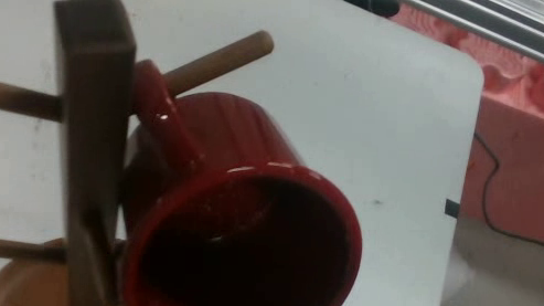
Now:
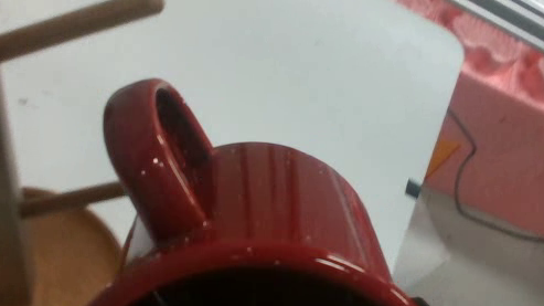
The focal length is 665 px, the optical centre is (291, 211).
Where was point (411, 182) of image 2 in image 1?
[449, 202]
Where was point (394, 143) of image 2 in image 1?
[428, 165]
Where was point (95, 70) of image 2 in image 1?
hidden
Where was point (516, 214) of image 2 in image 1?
[534, 226]
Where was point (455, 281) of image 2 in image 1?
[479, 297]
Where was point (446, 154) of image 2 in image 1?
hidden
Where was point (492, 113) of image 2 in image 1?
[504, 129]
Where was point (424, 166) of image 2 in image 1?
[460, 186]
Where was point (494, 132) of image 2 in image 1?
[507, 147]
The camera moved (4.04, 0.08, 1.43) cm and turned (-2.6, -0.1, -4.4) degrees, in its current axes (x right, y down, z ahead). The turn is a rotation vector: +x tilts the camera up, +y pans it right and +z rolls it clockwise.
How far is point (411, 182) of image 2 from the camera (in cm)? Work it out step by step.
In image 1: (449, 202)
Lens distortion: small
Without the rotation = (449, 202) rotated by (2.6, 0.1, 4.4) degrees = (452, 184)
Disparity in x = 452 - 411 = 41 px
Pixels from centre = 452 - 291 = 161 px
Depth = (focal length * move right - pixels from centre * move ahead) / disparity = (665 * 4.04 - 161 * 1.43) / 41 = (2686.6 - 230.23) / 41 = 2456.37 / 41 = 59.9 cm
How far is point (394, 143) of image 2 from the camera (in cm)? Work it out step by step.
In image 1: (428, 165)
Lens distortion: small
Without the rotation = (428, 165) rotated by (2.6, 0.1, 4.4) degrees = (434, 145)
Disparity in x = 434 - 394 = 40 px
Pixels from centre = 434 - 291 = 143 px
Depth = (focal length * move right - pixels from centre * move ahead) / disparity = (665 * 4.04 - 143 * 1.43) / 40 = (2686.6 - 204.49) / 40 = 2482.11 / 40 = 62.1 cm
